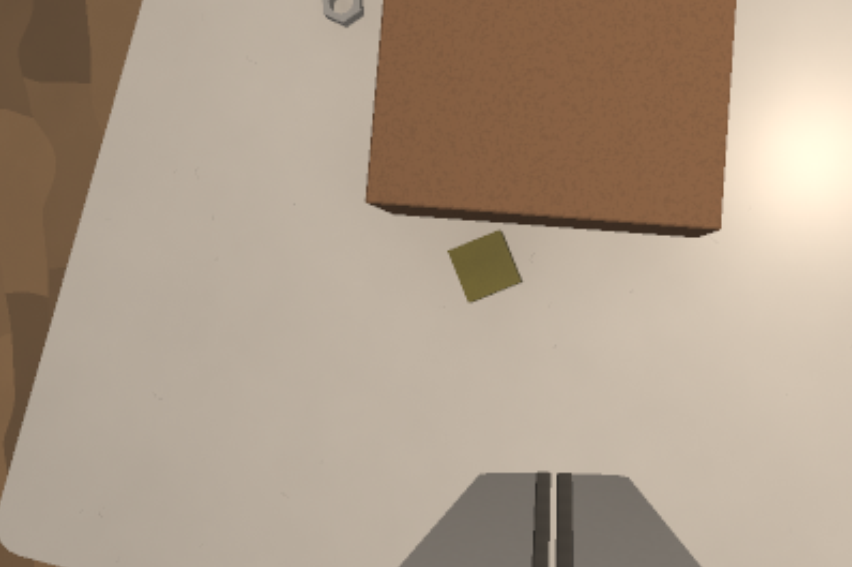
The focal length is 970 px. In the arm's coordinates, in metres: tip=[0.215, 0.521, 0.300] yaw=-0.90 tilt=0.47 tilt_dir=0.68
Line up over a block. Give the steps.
Block: at (484, 266)
Going straight down, the gripper lands at: (558, 338)
Offset right in the picture ≈ -0.031 m
Offset up in the picture ≈ 0.031 m
Picture right, in the arm's axes = (cos(yaw), sin(yaw)) = (cos(-0.90), sin(-0.90)) = (0.622, -0.783)
Picture up, in the arm's axes = (-sin(yaw), cos(yaw)) = (0.783, 0.622)
Move = offset right × picture right + offset up × picture up = -0.031 × (0.622, -0.783) + 0.031 × (0.783, 0.622) = (0.005, 0.044) m
Target = tip + move = (0.215, 0.521) + (0.005, 0.044) = (0.220, 0.565) m
Length of the move = √(0.005² + 0.044²) = 0.044 m
Lined up to begin with (within 0.02 m)? 0.044 ≥ 0.02, so no
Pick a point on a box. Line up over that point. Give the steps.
Box: at (559, 37)
Going straight down, the gripper lands at: (558, 338)
Offset right in the picture ≈ -0.001 m
Offset up in the picture ≈ 0.116 m
Picture right, in the arm's axes = (cos(yaw), sin(yaw)) = (cos(-0.90), sin(-0.90)) = (0.622, -0.783)
Picture up, in the arm's axes = (-sin(yaw), cos(yaw)) = (0.783, 0.622)
Move = offset right × picture right + offset up × picture up = -0.001 × (0.622, -0.783) + 0.116 × (0.783, 0.622) = (0.090, 0.073) m
Target = tip + move = (0.215, 0.521) + (0.090, 0.073) = (0.305, 0.594) m
Length of the move = √(0.090² + 0.073²) = 0.116 m
Lined up to begin with (within 0.02 m)? 0.116 ≥ 0.02, so no
